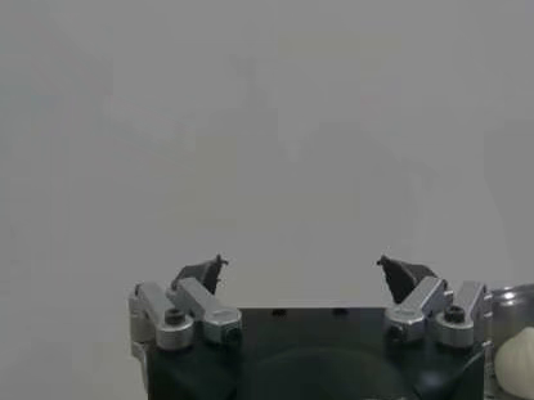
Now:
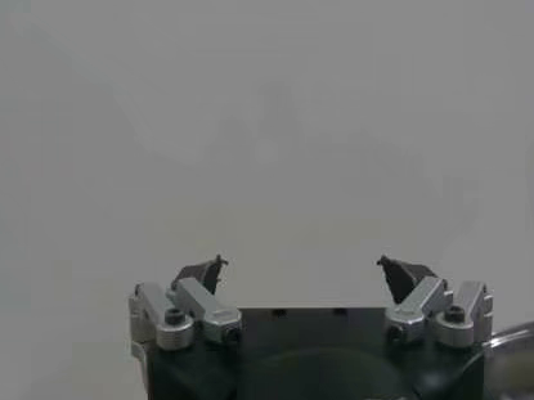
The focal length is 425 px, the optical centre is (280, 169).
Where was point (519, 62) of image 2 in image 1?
[476, 51]
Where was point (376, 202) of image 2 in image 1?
[342, 184]
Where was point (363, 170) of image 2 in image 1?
[329, 153]
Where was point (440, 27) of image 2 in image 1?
[403, 16]
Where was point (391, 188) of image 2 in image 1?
[356, 171]
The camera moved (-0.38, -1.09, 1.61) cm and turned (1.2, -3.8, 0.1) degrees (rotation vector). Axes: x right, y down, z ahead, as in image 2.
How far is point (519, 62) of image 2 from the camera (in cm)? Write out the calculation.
Match in image 1: (476, 51)
Lens distortion: small
Corrected for the turn = (476, 51) rotated by (-1.2, 3.8, -0.1) degrees = (510, 56)
Shift in x = 510 - 519 = -9 px, too small to triangulate
Estimated depth: about 56.1 cm
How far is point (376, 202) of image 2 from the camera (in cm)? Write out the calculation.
Match in image 1: (342, 184)
Lens distortion: small
Corrected for the turn = (342, 184) rotated by (-1.2, 3.8, -0.1) degrees = (371, 193)
Shift in y = 193 - 202 = -9 px, too small to triangulate
Estimated depth: about 56.7 cm
